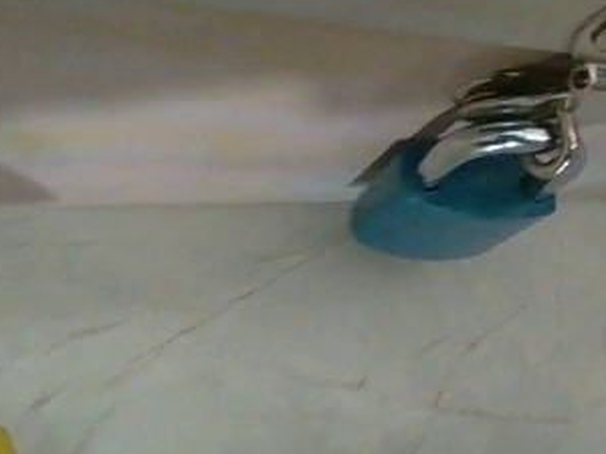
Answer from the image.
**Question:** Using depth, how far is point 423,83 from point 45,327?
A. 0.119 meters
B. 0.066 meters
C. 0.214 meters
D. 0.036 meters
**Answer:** B

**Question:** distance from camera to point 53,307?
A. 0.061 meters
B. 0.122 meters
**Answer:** B

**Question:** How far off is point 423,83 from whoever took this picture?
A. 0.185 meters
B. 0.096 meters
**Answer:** B

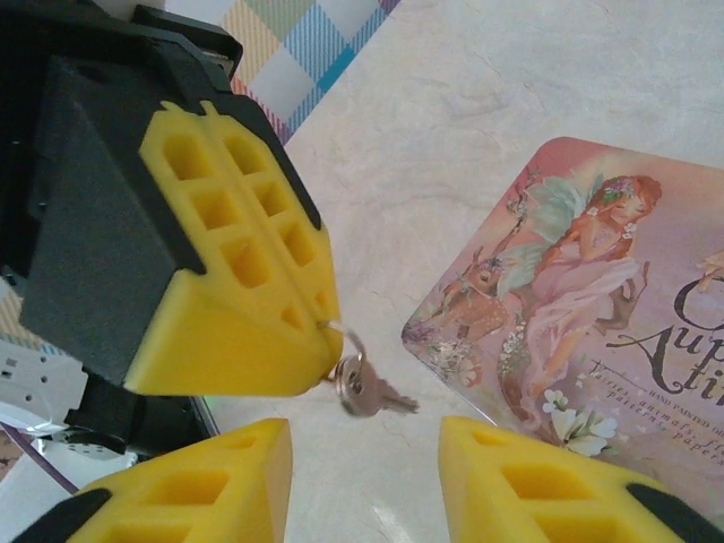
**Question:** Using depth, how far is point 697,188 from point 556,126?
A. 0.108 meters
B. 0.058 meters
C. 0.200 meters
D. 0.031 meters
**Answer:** C

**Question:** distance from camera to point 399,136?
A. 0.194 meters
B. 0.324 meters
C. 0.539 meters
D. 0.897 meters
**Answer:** C

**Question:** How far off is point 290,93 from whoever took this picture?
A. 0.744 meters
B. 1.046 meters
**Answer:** A

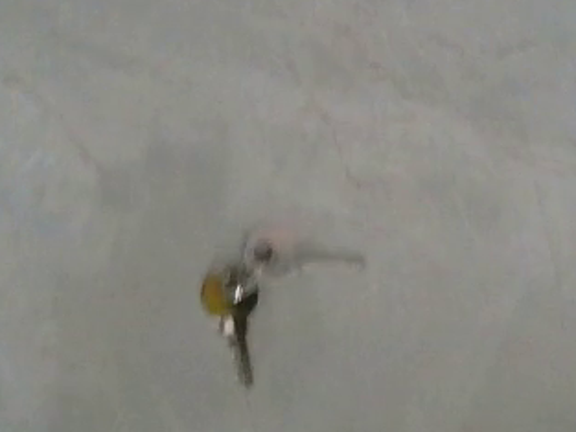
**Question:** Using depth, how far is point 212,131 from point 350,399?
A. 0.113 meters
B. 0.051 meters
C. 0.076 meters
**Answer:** C

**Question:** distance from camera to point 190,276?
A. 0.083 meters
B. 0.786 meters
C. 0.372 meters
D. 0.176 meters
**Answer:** D

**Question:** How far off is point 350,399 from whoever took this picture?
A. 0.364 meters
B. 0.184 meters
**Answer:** B

